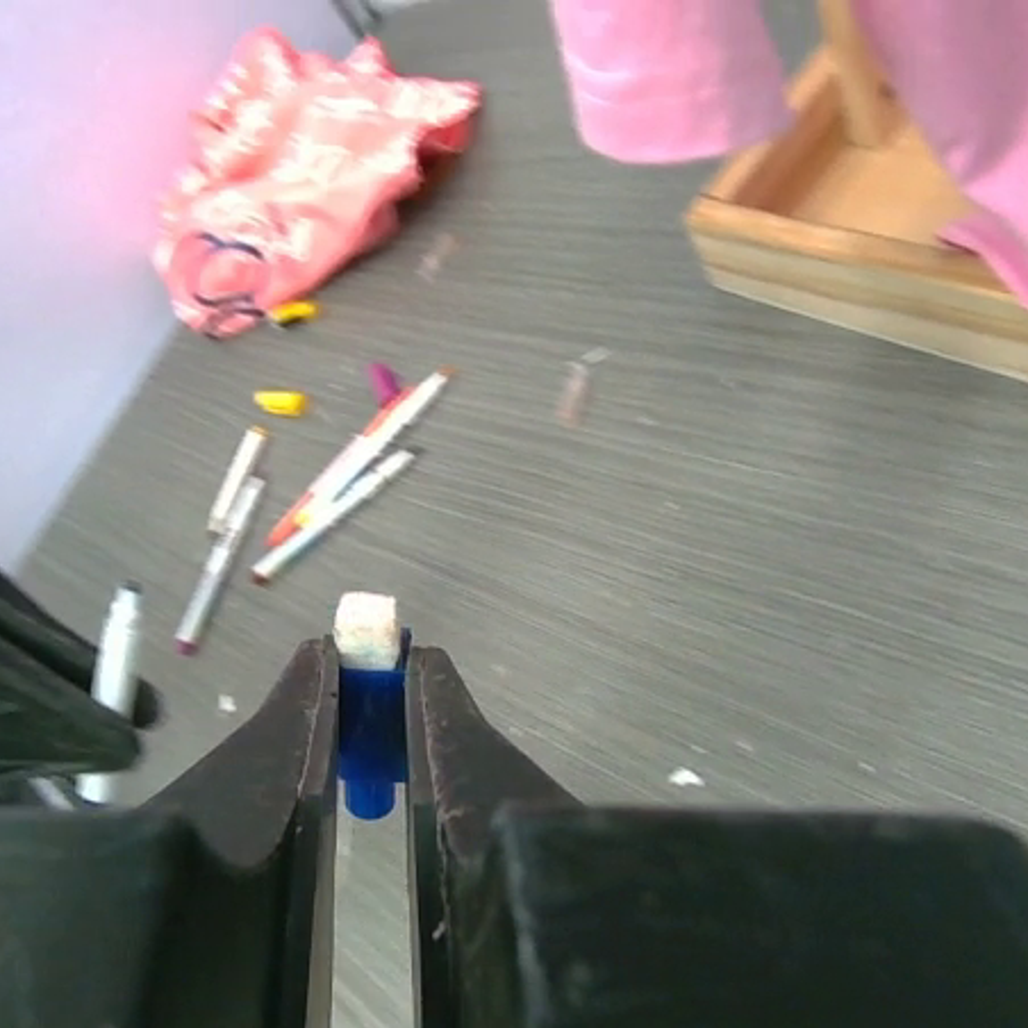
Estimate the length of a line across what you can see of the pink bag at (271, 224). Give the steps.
Real span ≈ 27.7 cm
Edges: (205, 332), (381, 48)
Span in pixels = sqrt((381 - 205)^2 + (332 - 48)^2) = 334 px
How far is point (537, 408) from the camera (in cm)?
50.4
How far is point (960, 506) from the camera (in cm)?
35.2
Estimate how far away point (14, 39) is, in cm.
69.5
